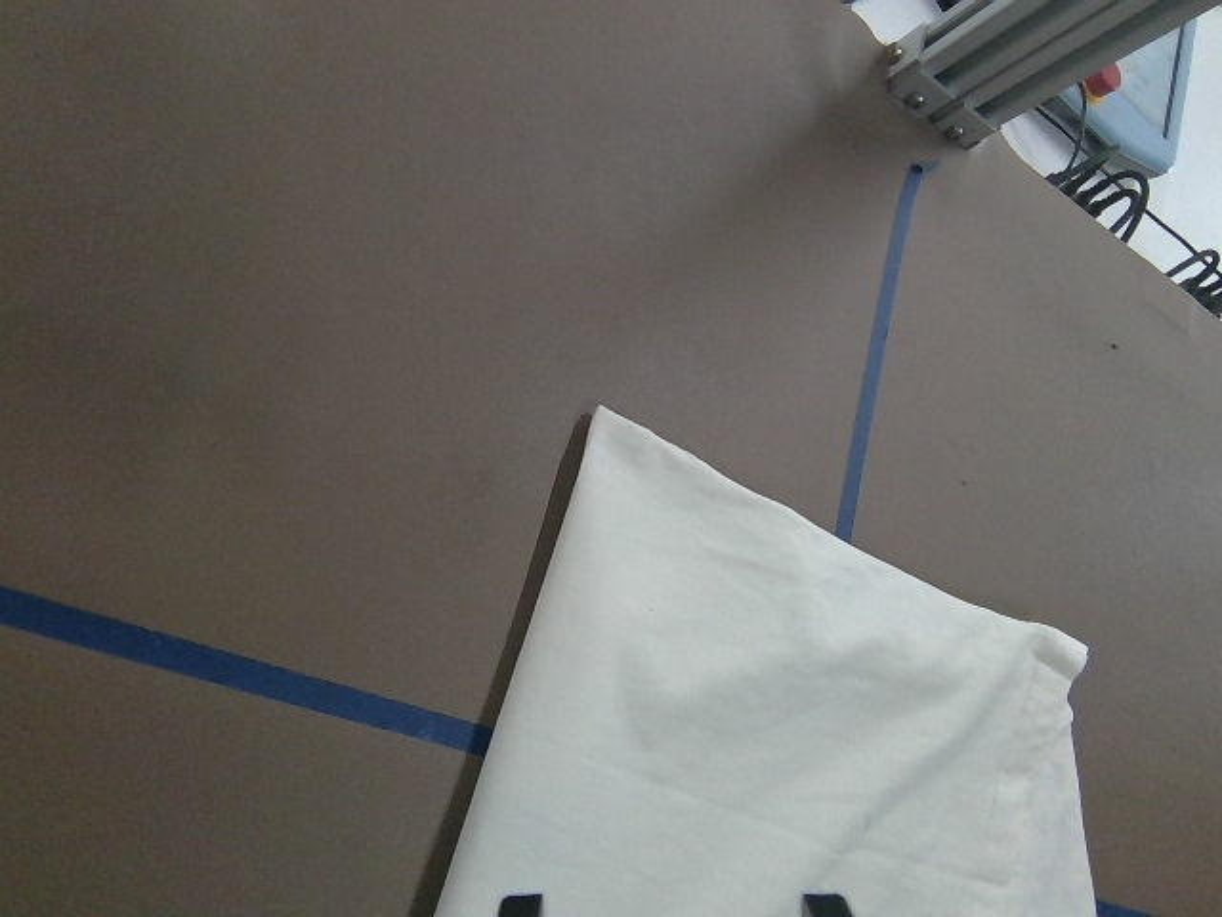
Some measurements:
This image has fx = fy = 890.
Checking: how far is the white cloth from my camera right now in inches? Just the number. 14
